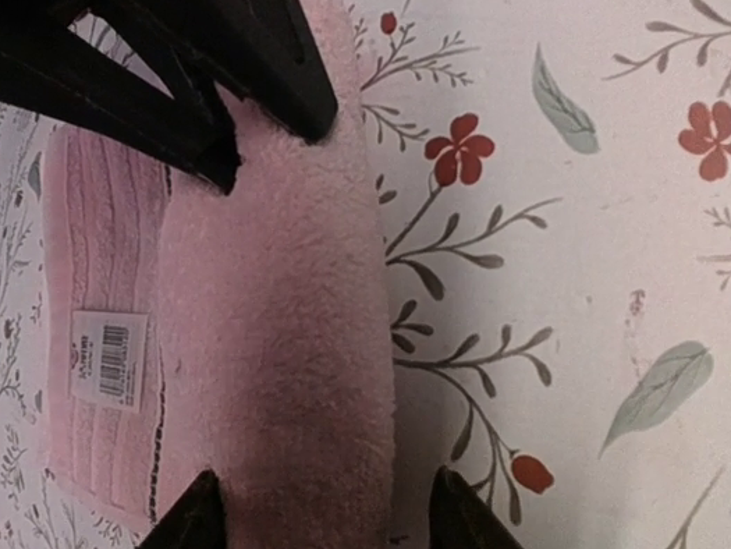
Is the end effector offset to the left relative to the white label?
[a] No
[b] Yes
-> a
For the gripper to line itself up with the pale pink towel at pixel x=99, y=225, does it need to move left or right?
[a] left
[b] right
-> a
Image question: is the white label up or down from the pale pink towel at pixel x=99, y=225?
[a] up
[b] down
-> b
